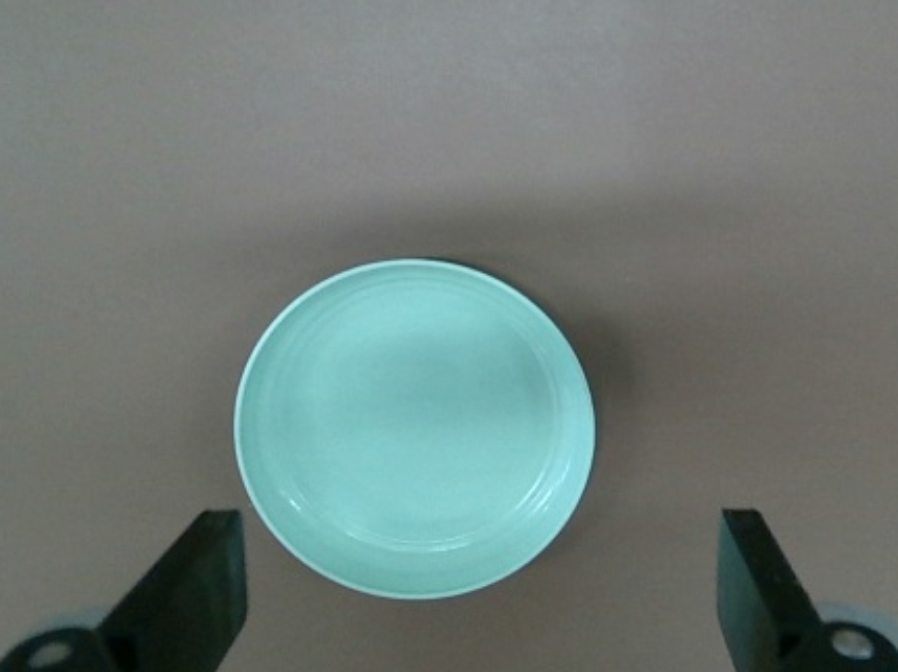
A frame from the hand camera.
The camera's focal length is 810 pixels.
Before the grasp: does the green plate at (414, 410) fit within a 8cm grip aperture? Write 1 for yes and 0 for no.
=> 0
What depth does the camera see the green plate at (414, 410) at? Report lengths in cm.
=> 46.7cm.
